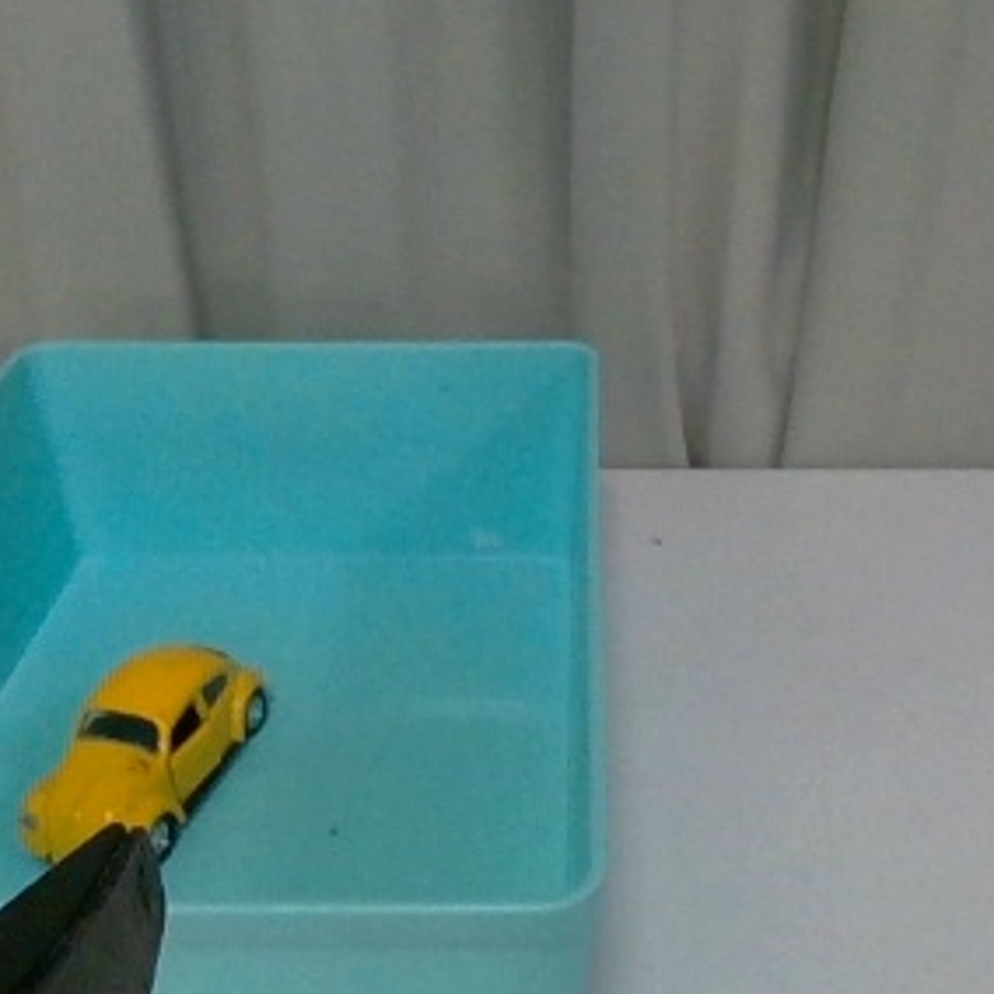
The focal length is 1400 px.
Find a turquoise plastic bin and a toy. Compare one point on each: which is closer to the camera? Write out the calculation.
Turquoise plastic bin: pixel (379, 617), depth: about 58.0 cm
Toy: pixel (176, 712), depth: about 45.0 cm
Comparison: 45.0 < 58.0
Closer to the camera: toy
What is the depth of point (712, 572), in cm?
63.8
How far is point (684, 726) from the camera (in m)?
0.530
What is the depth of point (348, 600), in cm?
59.1
